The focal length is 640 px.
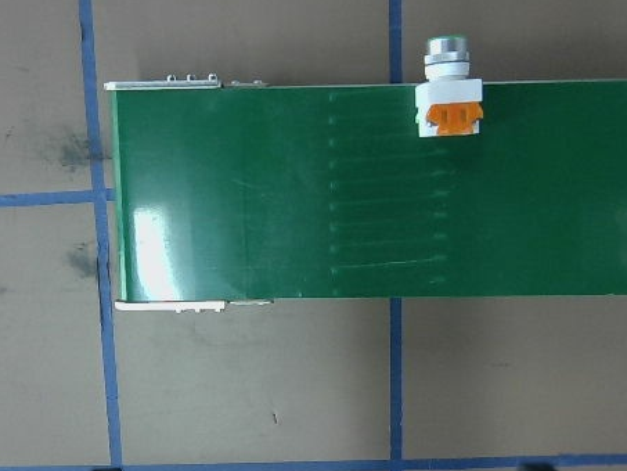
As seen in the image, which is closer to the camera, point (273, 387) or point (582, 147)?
point (582, 147)

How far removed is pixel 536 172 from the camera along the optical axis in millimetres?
456

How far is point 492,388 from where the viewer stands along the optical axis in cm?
54.9

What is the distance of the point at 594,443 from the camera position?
558mm

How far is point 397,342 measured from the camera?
1.772ft

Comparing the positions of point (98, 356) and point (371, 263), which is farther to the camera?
point (98, 356)

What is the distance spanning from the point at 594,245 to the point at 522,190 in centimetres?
6.5

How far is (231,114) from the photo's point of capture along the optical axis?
0.442 metres

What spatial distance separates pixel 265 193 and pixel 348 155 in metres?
0.063

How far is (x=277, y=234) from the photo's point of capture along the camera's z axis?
452mm

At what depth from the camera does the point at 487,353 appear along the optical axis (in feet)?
1.787

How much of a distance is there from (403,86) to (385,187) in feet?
0.229

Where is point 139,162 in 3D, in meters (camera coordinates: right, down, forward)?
(-0.122, -0.051, 0.442)

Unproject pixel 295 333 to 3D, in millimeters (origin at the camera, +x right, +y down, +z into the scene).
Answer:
(-15, 82, 535)

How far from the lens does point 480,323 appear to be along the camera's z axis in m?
0.541

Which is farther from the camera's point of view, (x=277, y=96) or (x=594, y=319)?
(x=594, y=319)

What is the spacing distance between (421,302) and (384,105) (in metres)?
0.176

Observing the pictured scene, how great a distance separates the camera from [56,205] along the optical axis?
51.3 cm

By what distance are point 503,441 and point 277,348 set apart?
0.683 ft

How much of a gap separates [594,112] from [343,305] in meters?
0.233

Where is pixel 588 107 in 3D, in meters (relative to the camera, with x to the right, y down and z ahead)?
(0.188, -0.088, 0.453)
